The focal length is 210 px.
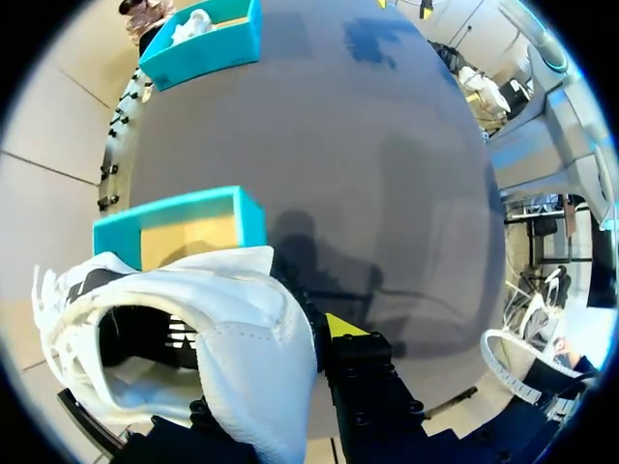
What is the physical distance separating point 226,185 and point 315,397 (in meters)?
0.480

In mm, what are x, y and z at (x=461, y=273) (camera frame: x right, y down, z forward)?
(356, 85, 371)

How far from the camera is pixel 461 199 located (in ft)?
1.242

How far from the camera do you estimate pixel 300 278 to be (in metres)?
0.355

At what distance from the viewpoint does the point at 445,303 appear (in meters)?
0.366

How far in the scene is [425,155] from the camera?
0.379 m

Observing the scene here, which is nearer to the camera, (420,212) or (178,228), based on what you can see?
(178,228)

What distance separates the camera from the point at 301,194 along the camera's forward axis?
36.3 cm

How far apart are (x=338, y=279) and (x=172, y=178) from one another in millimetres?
396

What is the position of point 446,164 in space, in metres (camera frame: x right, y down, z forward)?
(0.327, -0.169, 0.381)

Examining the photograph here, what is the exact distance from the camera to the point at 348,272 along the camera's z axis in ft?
1.181

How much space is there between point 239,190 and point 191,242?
19.8 cm

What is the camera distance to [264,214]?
1.174ft

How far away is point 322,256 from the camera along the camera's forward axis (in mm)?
359

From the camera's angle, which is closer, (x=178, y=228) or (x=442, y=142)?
(x=178, y=228)

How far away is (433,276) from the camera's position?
1.204 ft

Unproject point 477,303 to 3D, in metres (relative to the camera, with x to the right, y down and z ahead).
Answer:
(0.435, 0.171, 0.370)

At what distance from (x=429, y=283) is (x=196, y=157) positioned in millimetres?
553

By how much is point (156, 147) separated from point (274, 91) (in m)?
0.308

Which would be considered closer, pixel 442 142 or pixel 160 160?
pixel 160 160

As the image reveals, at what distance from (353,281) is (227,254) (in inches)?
11.30
